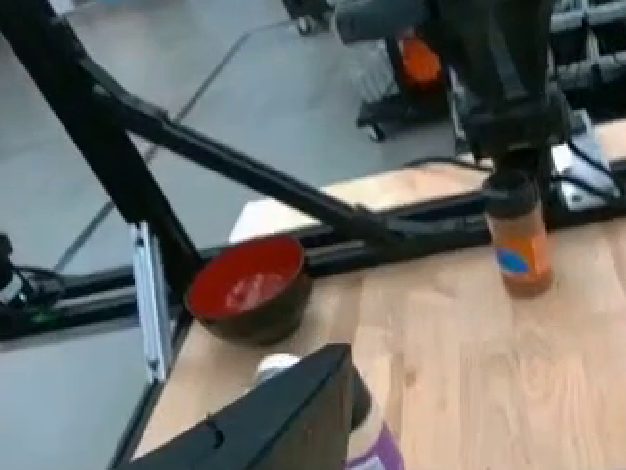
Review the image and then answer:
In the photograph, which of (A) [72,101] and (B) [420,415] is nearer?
(B) [420,415]

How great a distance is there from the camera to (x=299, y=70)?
12.530ft

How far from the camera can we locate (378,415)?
1.230 ft

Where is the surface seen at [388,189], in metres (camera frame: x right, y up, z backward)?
(0.091, 0.053, -0.731)

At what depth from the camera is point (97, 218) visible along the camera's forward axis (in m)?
2.961

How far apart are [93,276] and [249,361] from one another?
281mm

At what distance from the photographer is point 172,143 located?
0.587 m

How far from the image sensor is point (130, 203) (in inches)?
24.86

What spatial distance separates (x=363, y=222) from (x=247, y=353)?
165 millimetres

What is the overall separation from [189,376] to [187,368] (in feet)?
0.037

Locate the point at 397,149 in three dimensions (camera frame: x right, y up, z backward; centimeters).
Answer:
(35.5, 35.1, -254.2)

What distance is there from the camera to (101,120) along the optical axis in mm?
586

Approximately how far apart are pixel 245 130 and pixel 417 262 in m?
2.766

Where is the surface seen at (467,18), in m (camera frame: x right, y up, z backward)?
(0.095, 0.133, -0.374)

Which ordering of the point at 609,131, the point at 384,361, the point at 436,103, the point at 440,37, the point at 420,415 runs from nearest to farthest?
the point at 440,37 < the point at 420,415 < the point at 384,361 < the point at 609,131 < the point at 436,103

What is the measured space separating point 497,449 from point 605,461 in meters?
0.073

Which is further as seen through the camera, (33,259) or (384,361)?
(33,259)

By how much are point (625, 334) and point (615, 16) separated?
182.8 cm

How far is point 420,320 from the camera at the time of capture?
1.786 ft

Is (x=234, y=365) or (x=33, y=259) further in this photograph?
(x=33, y=259)

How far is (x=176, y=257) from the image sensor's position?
65.8 cm

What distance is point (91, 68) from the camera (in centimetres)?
56.5

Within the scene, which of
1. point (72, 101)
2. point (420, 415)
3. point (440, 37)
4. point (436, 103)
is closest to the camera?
point (440, 37)
